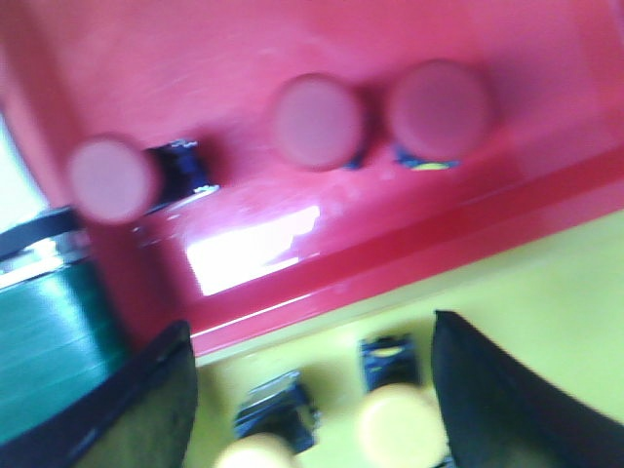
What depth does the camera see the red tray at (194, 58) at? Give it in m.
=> About 0.267 m.
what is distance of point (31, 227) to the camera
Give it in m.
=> About 0.215 m.
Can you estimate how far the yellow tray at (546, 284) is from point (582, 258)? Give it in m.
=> About 0.022 m.
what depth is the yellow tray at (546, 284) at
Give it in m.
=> About 0.256 m.
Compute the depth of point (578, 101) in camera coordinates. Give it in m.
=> About 0.246 m.
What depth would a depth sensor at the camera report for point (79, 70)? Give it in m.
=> About 0.274 m.
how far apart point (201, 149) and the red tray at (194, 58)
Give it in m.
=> About 0.050 m.
